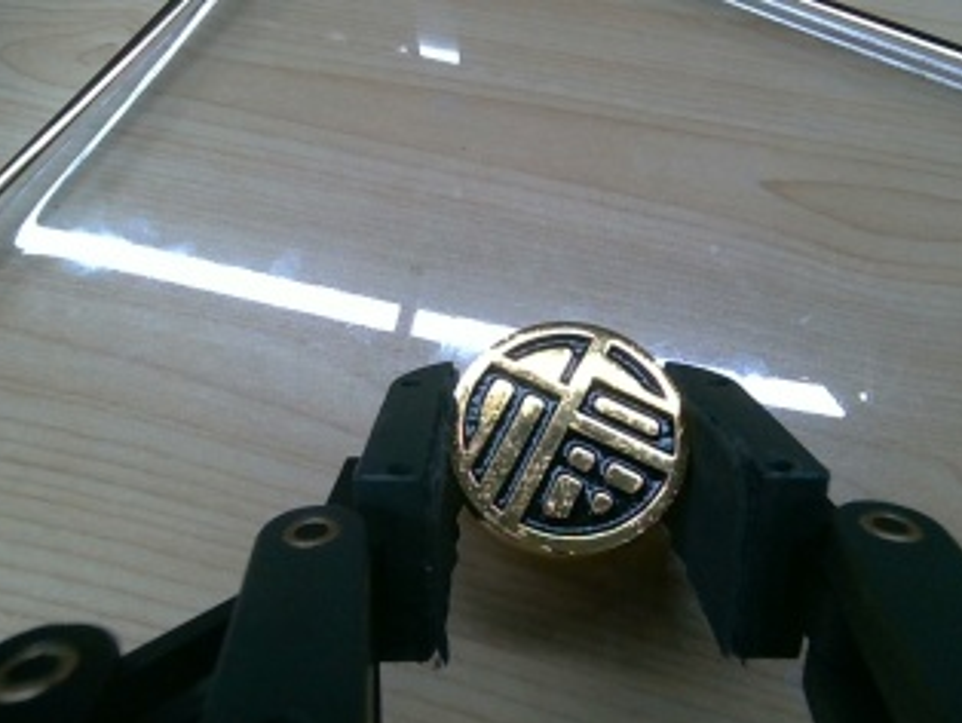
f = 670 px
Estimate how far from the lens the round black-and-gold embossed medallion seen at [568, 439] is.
3.4 in

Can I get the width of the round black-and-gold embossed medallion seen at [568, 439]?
1.1 in

